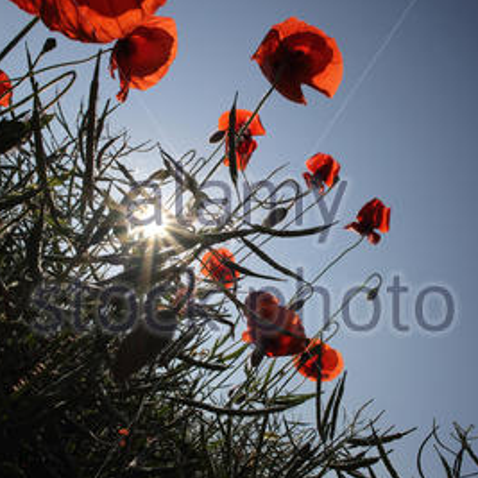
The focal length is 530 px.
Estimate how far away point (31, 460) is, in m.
0.216
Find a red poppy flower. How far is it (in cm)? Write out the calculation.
Location: (299, 59)
Opposite edges: (262, 42), (341, 79)
Size in the image = sqrt((341 - 262)**2 + (79 - 42)**2) = 87 px
Real size ~ 7.0 cm
Depth = focal length * real size / size in the image = 530 * 7.0 / 87 = 42.6 cm
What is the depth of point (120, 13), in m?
0.208
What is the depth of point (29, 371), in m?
0.229
